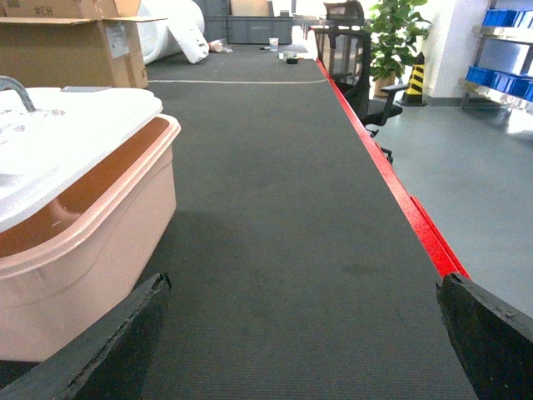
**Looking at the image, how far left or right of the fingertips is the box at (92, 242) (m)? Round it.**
left by 0.16

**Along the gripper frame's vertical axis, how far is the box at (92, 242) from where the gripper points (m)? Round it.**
down by 0.09

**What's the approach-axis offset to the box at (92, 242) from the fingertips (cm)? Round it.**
14

